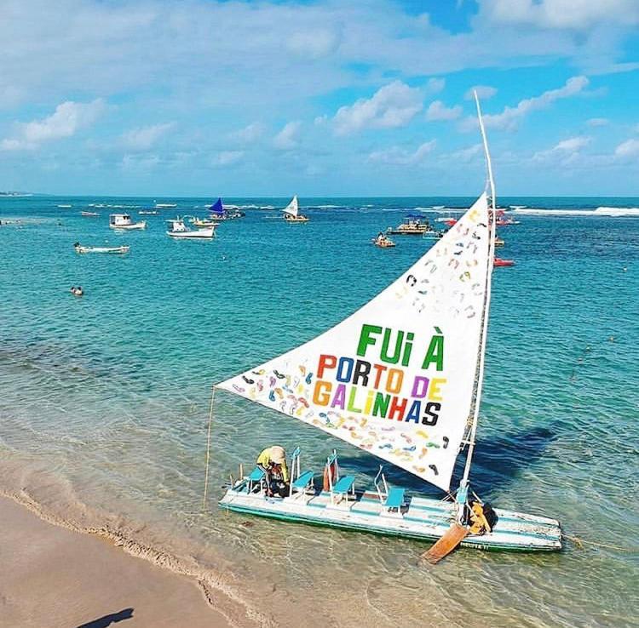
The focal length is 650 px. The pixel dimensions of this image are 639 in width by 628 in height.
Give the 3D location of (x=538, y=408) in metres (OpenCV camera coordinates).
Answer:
(8.79, 3.77, 26.22)

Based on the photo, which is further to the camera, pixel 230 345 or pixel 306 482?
pixel 230 345

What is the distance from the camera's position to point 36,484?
1952 cm

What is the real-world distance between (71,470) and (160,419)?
474 cm

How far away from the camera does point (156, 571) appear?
49.6ft

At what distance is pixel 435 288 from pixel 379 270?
186 ft

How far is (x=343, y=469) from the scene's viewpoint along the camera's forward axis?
68.0ft

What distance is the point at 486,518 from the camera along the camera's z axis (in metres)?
16.3

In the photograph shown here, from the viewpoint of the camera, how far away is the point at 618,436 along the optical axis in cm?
2344

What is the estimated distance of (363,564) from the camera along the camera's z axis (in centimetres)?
1559

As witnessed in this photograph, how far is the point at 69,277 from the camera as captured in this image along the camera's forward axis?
201ft

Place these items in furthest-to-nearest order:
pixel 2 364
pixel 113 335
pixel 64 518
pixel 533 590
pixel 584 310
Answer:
pixel 584 310 > pixel 113 335 > pixel 2 364 > pixel 64 518 > pixel 533 590

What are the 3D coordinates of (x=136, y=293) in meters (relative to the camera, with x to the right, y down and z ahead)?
(-14.80, -1.69, 52.97)

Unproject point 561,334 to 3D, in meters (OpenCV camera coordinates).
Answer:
(14.23, 1.23, 38.41)

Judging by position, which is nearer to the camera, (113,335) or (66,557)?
(66,557)

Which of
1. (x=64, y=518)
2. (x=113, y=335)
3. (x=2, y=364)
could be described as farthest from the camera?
(x=113, y=335)

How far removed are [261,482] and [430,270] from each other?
7.56 meters

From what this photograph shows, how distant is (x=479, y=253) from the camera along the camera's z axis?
14984mm

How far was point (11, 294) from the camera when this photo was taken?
1999 inches

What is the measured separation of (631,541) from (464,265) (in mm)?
8592

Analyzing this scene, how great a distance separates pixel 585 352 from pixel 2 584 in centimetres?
2911

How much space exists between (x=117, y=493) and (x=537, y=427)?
1493 centimetres

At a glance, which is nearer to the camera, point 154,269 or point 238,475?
point 238,475
